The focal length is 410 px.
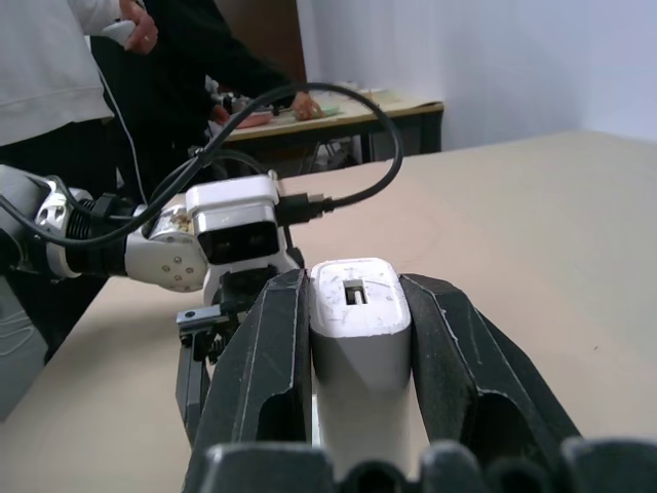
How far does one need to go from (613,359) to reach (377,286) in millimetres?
231

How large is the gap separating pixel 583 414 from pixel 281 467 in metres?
0.23

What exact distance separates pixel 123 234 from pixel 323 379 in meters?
0.19

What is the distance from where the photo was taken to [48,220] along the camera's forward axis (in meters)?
0.29

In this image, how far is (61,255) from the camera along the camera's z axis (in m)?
0.30

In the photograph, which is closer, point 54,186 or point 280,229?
point 280,229

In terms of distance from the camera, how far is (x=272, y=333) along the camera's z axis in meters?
0.07

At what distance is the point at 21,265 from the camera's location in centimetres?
29.9

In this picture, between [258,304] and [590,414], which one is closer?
[258,304]

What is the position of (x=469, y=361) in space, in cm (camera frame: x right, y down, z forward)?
(2.3, 1.8, 6.3)

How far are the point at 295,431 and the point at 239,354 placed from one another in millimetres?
15

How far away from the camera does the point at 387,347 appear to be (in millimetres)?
82

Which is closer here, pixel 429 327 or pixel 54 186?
pixel 429 327

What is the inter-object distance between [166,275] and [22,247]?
10.1 cm

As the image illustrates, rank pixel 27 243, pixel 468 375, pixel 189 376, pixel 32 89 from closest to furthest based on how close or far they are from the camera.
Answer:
pixel 468 375 → pixel 189 376 → pixel 27 243 → pixel 32 89

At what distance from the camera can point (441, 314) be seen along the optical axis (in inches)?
2.85

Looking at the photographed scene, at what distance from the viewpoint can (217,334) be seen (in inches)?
8.93

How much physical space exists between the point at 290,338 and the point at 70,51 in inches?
37.58

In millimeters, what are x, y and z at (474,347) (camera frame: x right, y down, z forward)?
(24, 17, 65)

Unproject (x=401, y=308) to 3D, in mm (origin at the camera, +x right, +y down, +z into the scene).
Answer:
(17, 14, 87)

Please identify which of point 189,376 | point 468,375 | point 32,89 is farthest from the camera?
point 32,89

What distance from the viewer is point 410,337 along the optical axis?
8.5cm

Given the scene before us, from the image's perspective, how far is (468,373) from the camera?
0.06 metres
